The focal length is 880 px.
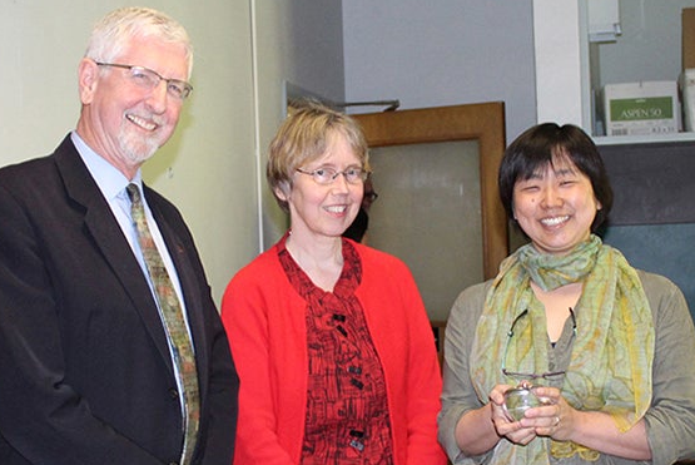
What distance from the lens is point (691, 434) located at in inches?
70.4

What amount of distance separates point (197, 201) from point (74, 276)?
1.29 meters

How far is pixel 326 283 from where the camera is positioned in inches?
82.7

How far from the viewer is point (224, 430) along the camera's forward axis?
5.62ft

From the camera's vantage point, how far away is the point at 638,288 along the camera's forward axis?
1890mm

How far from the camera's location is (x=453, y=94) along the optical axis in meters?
5.16

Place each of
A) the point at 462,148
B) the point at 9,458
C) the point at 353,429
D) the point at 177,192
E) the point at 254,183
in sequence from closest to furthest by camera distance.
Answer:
the point at 9,458
the point at 353,429
the point at 177,192
the point at 254,183
the point at 462,148

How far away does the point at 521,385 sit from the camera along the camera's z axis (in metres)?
1.67

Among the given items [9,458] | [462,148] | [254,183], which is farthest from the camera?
[462,148]

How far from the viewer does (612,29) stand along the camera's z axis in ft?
12.3

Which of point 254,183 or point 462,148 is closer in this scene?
point 254,183

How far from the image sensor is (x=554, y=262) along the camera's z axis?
1.93 m

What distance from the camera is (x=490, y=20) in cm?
512

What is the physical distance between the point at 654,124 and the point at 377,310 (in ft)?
6.18

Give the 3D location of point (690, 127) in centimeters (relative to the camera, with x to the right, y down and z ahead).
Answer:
(132, -40, 341)

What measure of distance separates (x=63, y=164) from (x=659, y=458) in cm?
129

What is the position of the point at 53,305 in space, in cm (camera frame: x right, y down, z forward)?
(-47, 12, 140)

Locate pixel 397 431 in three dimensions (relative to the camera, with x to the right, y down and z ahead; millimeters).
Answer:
(116, 459, 2040)

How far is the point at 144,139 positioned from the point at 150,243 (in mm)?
192

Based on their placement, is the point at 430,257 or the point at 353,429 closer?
the point at 353,429

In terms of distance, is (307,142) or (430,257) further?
(430,257)

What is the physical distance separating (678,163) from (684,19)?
0.73 m

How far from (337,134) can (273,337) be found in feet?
1.62
